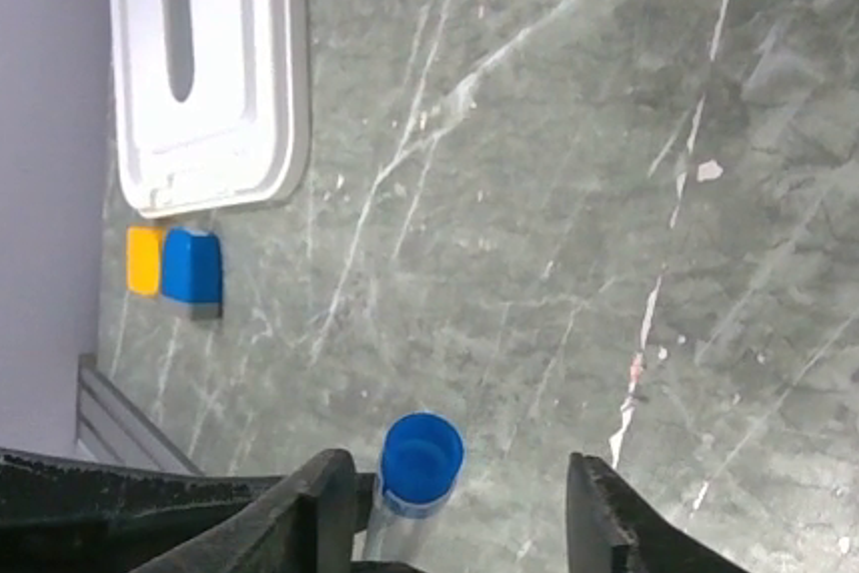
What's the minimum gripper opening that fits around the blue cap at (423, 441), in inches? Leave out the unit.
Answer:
0.5
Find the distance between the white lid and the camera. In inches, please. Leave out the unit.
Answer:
18.4
